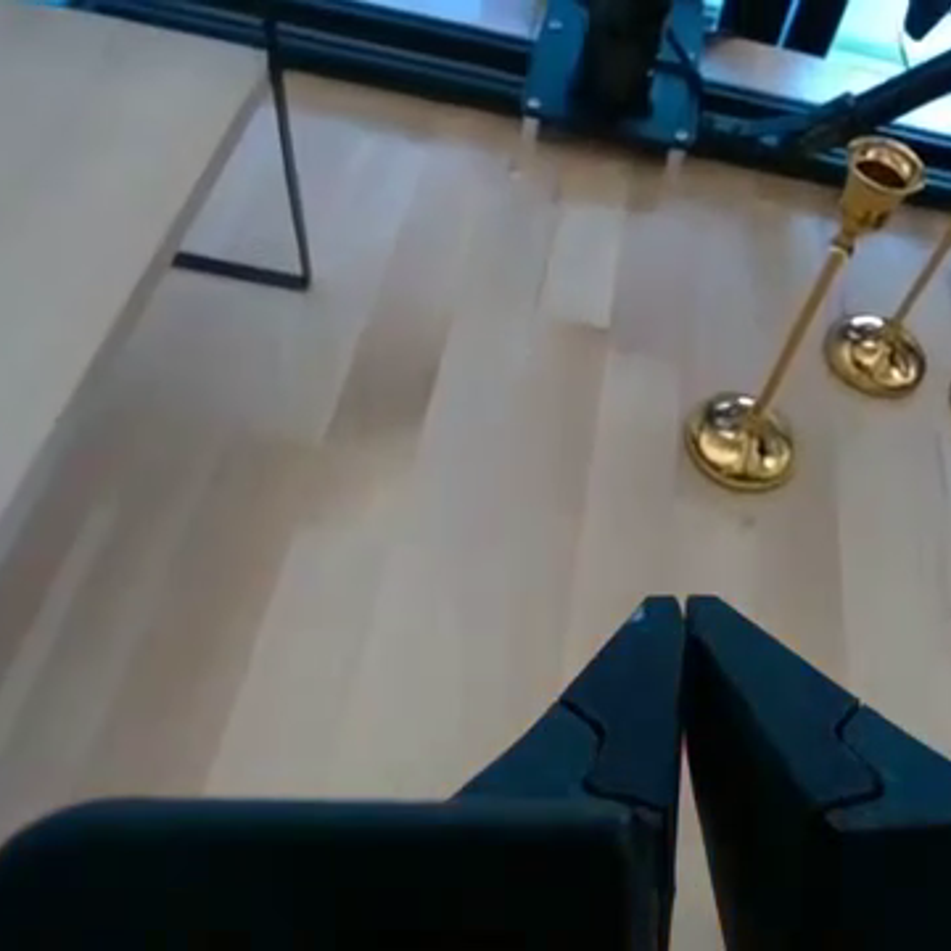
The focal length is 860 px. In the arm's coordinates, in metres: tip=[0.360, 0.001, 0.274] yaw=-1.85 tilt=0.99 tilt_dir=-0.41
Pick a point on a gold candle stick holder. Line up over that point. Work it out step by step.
Gold candle stick holder: at (738, 437)
Where the gripper would land: (492, 948)
Error right in the picture ≈ 0.117 m
Error up in the picture ≈ 0.254 m
Picture right, in the arm's axes = (cos(yaw), sin(yaw)) = (cos(-1.85), sin(-1.85)) = (-0.276, -0.961)
Picture up, in the arm's axes = (-sin(yaw), cos(yaw)) = (0.961, -0.276)
Move = error right × picture right + error up × picture up = 0.117 × (-0.276, -0.961) + 0.254 × (0.961, -0.276) = (0.212, -0.183) m
Target = tip + move = (0.360, 0.001) + (0.212, -0.183) = (0.572, -0.182) m
Distance to move = √(0.212² + (-0.183)²) = 0.280 m
Lined up to begin with (within 0.02 m)? 0.280 ≥ 0.02, so no
